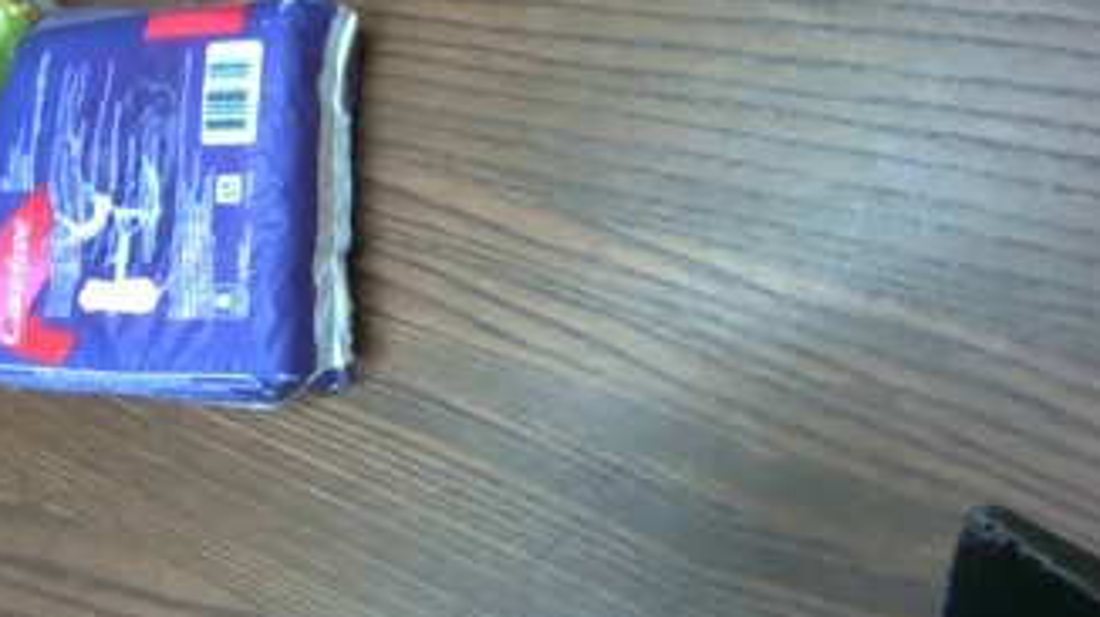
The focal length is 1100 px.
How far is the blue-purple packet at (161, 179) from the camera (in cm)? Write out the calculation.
Physical size ≈ 12.2 cm
Edges: (159, 395), (163, 11)
Size in the image = √((163 − 159)² + (395 − 11)²) = 384 px
Depth = focal length × physical size / size in the image = 1100 × 12.2 / 384 = 34.9 cm
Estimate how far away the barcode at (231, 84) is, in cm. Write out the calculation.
Physical size ≈ 3.3 cm
Edges: (228, 144), (235, 40)
Size in the image = √((235 − 228)² + (144 − 40)²) = 104 px
Depth = focal length × physical size / size in the image = 1100 × 3.3 / 104 = 34.9 cm
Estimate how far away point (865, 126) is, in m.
0.329
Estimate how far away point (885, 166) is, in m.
0.326
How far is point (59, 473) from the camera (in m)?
0.412
